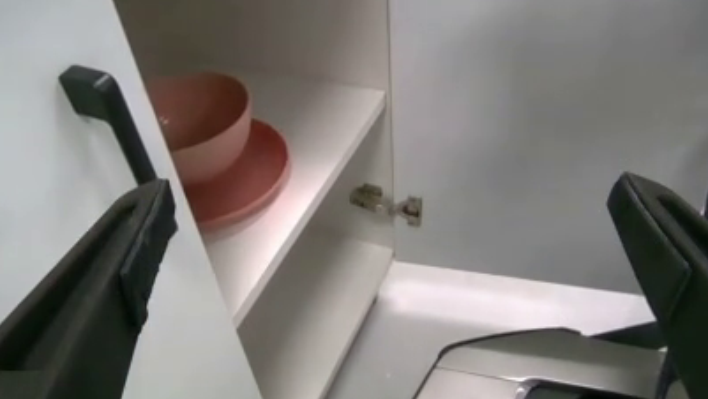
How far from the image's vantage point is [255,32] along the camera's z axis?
698 mm

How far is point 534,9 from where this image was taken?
1.893ft

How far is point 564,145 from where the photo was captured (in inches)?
26.33

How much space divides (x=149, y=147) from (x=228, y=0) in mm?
425

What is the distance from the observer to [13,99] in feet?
0.76

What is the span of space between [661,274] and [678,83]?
0.57 m

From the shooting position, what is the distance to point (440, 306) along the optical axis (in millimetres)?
932

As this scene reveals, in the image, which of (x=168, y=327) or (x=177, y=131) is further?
(x=177, y=131)

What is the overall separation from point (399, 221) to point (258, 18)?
12.93 inches

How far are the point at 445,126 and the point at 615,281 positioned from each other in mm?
342

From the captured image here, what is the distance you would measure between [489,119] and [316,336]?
1.189ft

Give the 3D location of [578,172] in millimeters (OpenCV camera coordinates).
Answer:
(269, -32, 688)

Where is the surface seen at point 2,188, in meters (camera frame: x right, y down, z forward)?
(-0.144, -0.005, 0.234)

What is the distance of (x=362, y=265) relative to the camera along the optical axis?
85.8 cm

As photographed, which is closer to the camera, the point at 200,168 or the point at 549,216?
the point at 200,168

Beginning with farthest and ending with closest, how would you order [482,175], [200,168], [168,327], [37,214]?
[482,175] > [200,168] > [168,327] > [37,214]

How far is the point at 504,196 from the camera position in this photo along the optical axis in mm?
740

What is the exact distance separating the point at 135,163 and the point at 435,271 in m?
0.76

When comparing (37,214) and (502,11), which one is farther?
(502,11)

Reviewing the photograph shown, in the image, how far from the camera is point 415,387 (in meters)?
0.83

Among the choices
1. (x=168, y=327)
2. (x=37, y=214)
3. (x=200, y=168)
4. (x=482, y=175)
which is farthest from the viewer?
(x=482, y=175)

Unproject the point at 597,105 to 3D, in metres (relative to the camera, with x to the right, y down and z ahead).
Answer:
(0.265, -0.102, 0.627)

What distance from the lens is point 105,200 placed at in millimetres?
287
